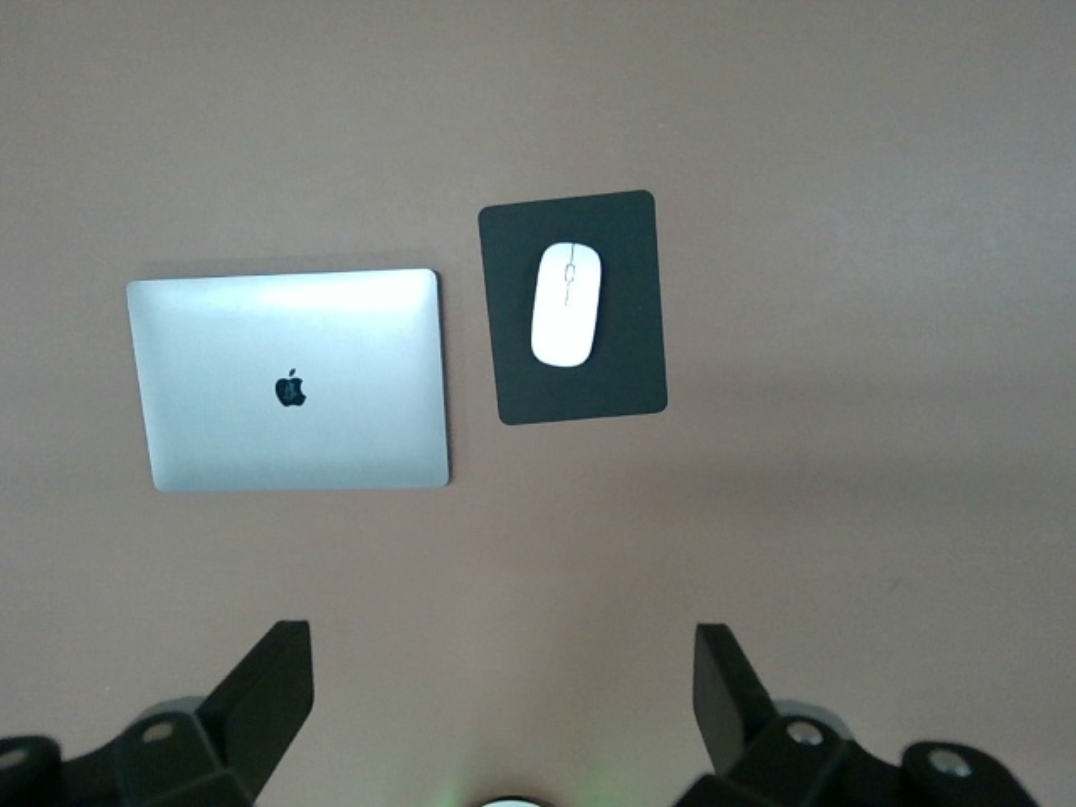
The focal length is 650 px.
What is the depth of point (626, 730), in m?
0.695
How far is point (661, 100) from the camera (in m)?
0.586
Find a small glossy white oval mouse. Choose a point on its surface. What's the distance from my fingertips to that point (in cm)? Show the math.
Where the fingertips would meet: at (502, 657), depth: about 16.4 cm
Small glossy white oval mouse: at (569, 269), depth: about 60.2 cm
Ahead = object depth - fingertip depth = 60.2 - 16.4 = 43.8 cm
Right of the fingertips: about 3.4 cm
Down from the fingertips: about -19.2 cm
Straight-line distance = sqrt(ahead^2 + right^2 + down^2) = sqrt(43.8^2 + 3.4^2 + (-19.2)^2) = 47.9 cm
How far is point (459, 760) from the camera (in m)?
0.708
